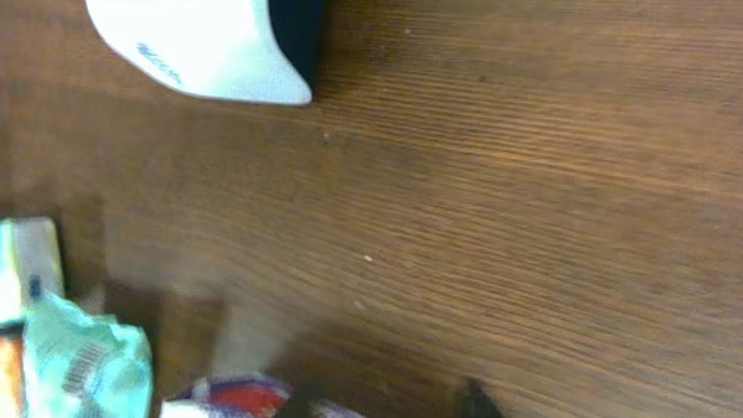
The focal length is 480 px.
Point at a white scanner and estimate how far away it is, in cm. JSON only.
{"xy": [216, 25], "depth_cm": 17.5}
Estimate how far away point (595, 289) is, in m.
0.181
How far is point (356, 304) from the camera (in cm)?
21.4
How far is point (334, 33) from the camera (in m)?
0.228
